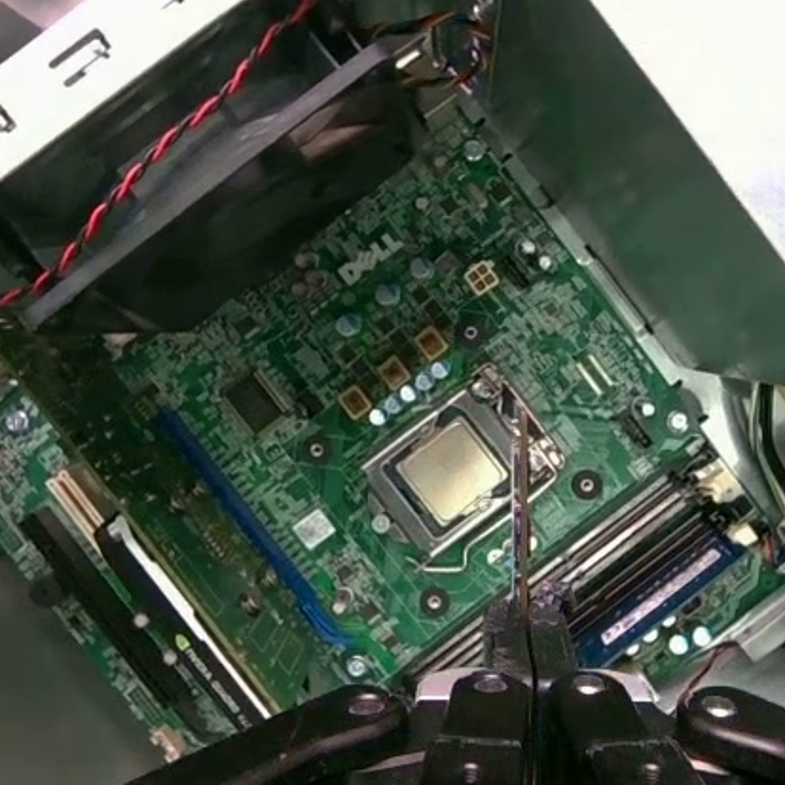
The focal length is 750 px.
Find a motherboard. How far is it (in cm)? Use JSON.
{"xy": [258, 501], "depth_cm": 29.0}
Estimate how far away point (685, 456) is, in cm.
29.4
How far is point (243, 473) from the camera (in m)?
0.289
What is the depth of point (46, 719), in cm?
25.6
